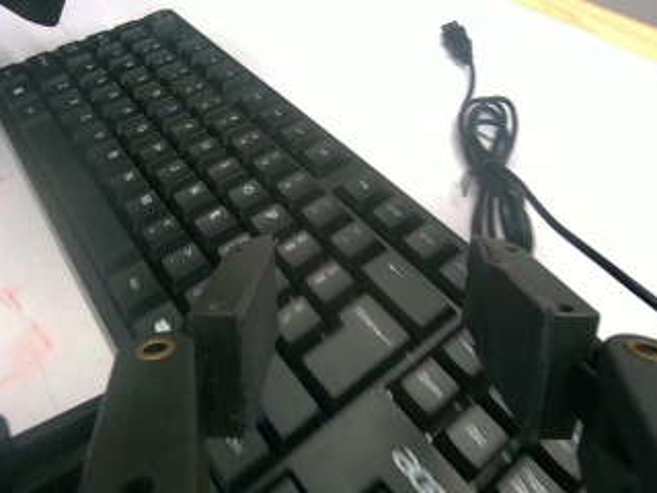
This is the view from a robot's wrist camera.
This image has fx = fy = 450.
The point at (x=17, y=185) from the point at (x=124, y=216), distance (centimetres)?

Approximately 8.2 centimetres

Tell me which of the point at (x=126, y=64) and the point at (x=292, y=393) sits nearer to the lens.

The point at (x=292, y=393)

Estimate the camera's range to the point at (x=327, y=222). In centimetres, please.

Approximately 18.0 centimetres

The point at (x=393, y=344) further away than the point at (x=124, y=216)? Yes or no?

No

Need to know the nearer one: the point at (x=17, y=185) or the point at (x=352, y=385).

The point at (x=352, y=385)

Estimate the real-world distance between the point at (x=292, y=393) and the point at (x=393, y=344). In centimetres, please.

Approximately 3.6 centimetres

